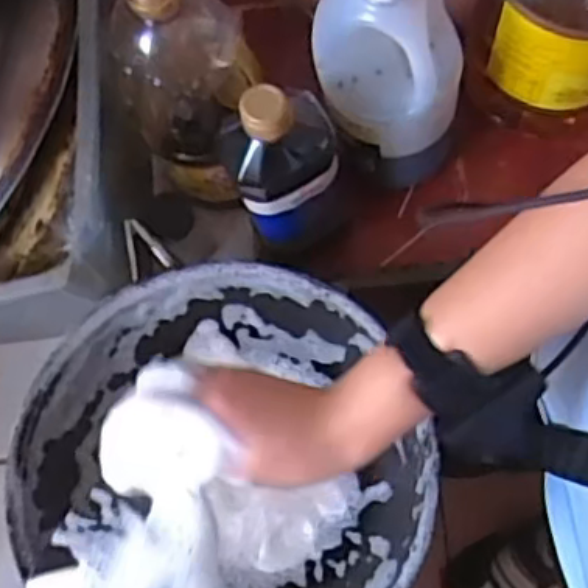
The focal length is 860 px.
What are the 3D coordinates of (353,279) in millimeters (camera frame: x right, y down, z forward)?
(59, -15, 824)

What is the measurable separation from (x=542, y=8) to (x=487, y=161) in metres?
0.212

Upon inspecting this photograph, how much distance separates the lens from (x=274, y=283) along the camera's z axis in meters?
0.715

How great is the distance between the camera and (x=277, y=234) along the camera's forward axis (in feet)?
2.433

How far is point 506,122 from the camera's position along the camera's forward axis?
2.612 ft

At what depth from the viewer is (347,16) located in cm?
63.2

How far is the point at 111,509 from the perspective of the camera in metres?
0.504

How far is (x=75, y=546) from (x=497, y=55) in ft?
1.604

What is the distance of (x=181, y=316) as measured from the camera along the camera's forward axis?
2.466 ft

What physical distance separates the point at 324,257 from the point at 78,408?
0.823 ft

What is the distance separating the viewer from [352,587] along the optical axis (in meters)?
0.708

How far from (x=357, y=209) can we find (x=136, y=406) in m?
0.433

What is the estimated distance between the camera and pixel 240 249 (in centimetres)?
84.4

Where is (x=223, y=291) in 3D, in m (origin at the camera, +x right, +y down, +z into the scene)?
(-0.057, -0.003, 0.730)

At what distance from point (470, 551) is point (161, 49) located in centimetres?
96.7

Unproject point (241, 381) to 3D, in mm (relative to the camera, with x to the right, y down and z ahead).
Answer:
(-29, 52, 525)

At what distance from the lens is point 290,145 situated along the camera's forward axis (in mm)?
633
